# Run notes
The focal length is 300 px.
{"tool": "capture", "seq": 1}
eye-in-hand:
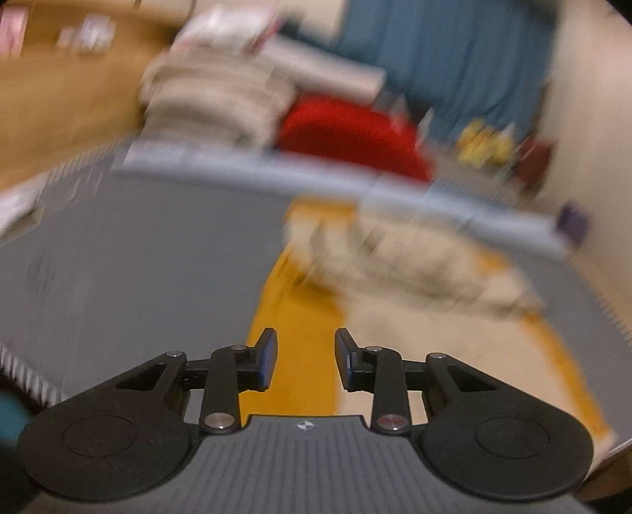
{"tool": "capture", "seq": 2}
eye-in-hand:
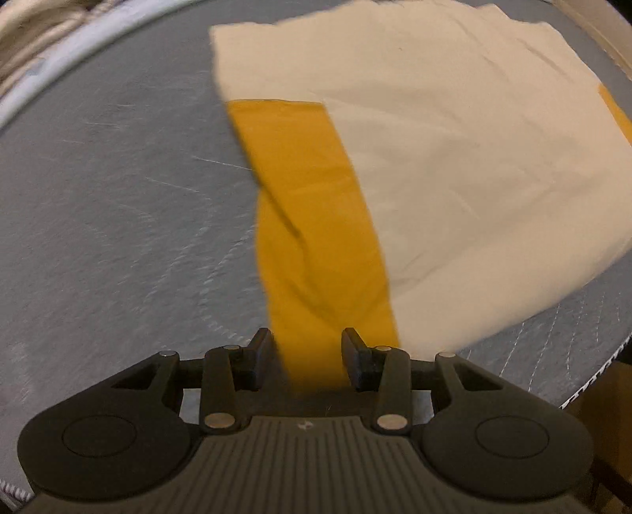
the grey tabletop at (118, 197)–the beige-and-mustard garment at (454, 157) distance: 0.30 m.
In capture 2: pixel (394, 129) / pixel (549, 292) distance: 0.17 m.
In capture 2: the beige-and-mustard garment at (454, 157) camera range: 0.19 m.
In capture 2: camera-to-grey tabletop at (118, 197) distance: 0.23 m.
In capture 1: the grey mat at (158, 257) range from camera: 0.46 m.
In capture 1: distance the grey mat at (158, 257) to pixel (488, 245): 0.97 m.
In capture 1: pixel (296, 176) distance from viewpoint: 0.89 m.
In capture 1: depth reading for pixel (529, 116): 1.63 m.
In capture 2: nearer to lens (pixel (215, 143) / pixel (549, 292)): Pixel (549, 292).
